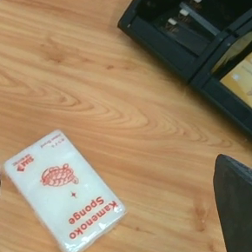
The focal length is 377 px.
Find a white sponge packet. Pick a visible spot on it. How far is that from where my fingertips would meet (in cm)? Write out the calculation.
Where the fingertips would meet: pixel (105, 161), depth ≈ 14.9 cm
White sponge packet: pixel (64, 192), depth ≈ 35.5 cm
Forward = object depth − fingertip depth = 35.5 − 14.9 = 20.6 cm
Right of the fingertips ≈ -4.1 cm
Down from the fingertips ≈ 5.3 cm
Straight-line distance = √(forward² + right² + down²) = √(20.6² + (-4.1)² + 5.3²) = 21.7 cm
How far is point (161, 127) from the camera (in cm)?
44.0
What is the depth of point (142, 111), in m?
0.448
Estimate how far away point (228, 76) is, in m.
0.479
